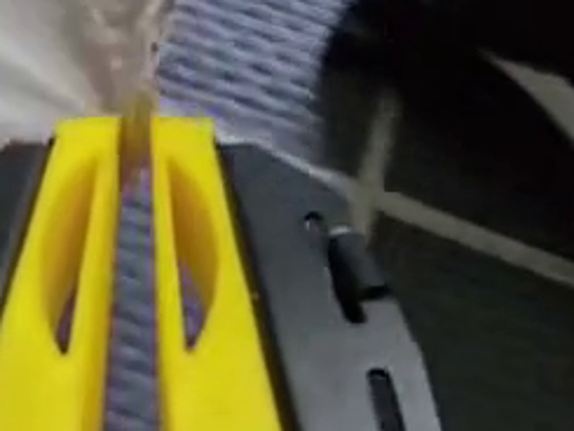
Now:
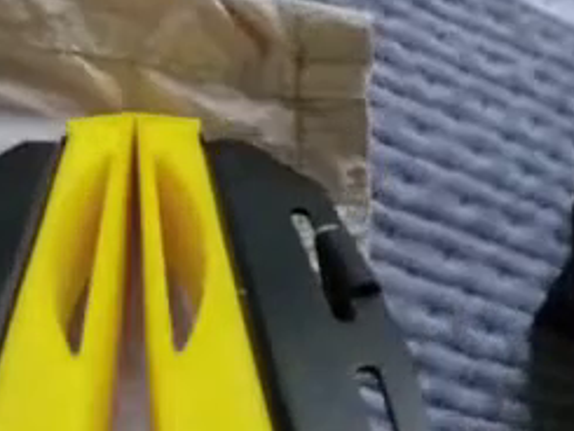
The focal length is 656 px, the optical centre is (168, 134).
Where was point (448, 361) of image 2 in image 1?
[254, 76]
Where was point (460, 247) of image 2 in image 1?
[261, 13]
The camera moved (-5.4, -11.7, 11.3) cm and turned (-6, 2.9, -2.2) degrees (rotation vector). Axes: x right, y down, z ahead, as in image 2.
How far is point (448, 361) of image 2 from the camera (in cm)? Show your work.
Same point in image 1: (254, 76)
Lens distortion: too large to triangulate
Depth: about 16.8 cm
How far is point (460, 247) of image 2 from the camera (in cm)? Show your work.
Same point in image 1: (261, 13)
Lens distortion: too large to triangulate
Depth: about 17.7 cm
